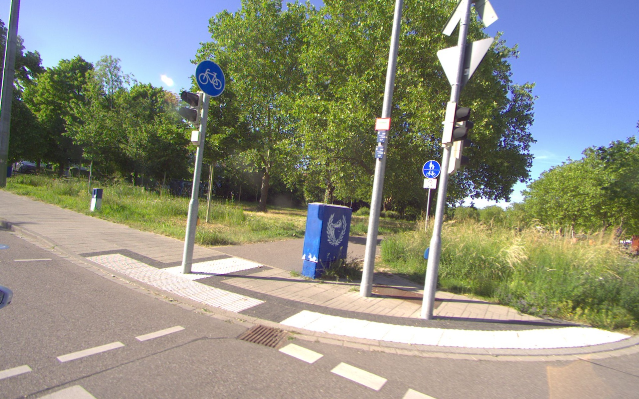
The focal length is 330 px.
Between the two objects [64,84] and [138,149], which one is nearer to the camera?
[138,149]

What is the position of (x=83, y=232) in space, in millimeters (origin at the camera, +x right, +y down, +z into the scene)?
(-6171, 595, 8521)

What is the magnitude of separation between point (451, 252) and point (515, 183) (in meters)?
23.5

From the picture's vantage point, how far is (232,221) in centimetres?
1345

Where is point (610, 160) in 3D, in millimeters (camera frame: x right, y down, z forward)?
(25698, -4139, 29110)

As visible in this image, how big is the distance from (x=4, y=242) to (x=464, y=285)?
9.53 m

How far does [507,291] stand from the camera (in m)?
6.17

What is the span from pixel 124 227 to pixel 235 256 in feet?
15.1

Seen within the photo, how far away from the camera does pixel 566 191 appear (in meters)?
44.3

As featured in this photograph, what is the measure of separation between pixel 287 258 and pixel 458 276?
3.96 m

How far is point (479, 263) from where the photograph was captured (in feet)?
24.4

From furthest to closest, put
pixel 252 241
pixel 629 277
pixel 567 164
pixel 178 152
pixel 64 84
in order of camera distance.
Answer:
pixel 567 164
pixel 64 84
pixel 178 152
pixel 252 241
pixel 629 277

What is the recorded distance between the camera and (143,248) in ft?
24.8

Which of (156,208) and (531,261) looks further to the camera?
(156,208)

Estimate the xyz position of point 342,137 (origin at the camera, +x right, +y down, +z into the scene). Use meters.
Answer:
(0.91, -2.80, 13.47)

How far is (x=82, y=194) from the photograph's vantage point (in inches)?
608

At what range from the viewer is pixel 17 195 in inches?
605

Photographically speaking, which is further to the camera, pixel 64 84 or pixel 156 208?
pixel 64 84

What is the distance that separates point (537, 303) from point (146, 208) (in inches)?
549

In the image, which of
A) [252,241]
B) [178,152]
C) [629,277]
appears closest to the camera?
[629,277]

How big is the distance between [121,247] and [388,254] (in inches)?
256

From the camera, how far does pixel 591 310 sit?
224 inches

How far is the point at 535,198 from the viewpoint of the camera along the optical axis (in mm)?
51251
